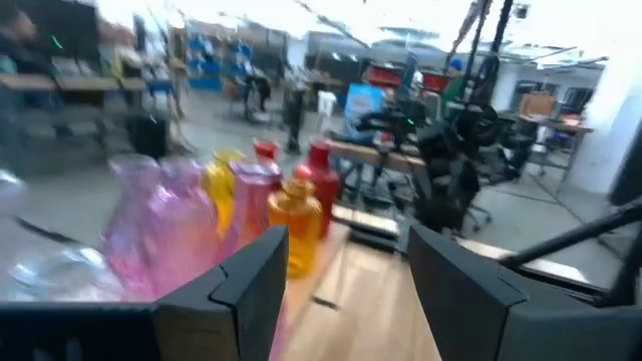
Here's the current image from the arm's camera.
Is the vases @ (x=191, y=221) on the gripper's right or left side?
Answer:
left
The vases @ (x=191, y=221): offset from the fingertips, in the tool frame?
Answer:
left by 10.9 cm, down by 5.3 cm and forward by 12.0 cm
